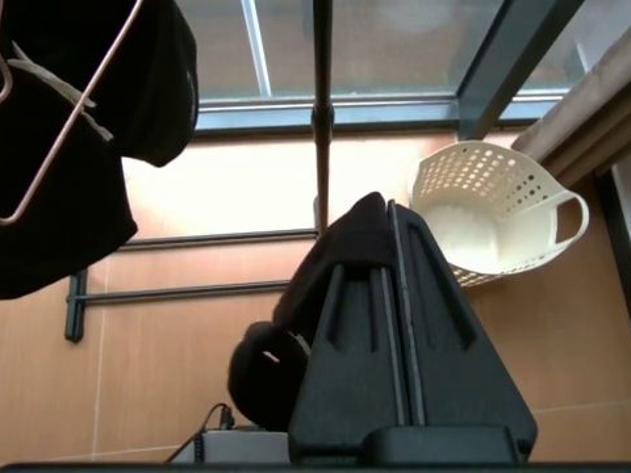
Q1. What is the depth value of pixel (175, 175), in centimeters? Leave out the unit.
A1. 142.4

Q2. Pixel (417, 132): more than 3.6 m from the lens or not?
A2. no

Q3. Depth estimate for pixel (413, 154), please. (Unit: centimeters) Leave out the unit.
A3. 145.0

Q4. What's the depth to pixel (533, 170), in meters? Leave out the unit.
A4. 1.095

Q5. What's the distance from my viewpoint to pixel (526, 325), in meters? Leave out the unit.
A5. 1.266

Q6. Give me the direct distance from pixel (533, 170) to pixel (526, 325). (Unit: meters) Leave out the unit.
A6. 0.491

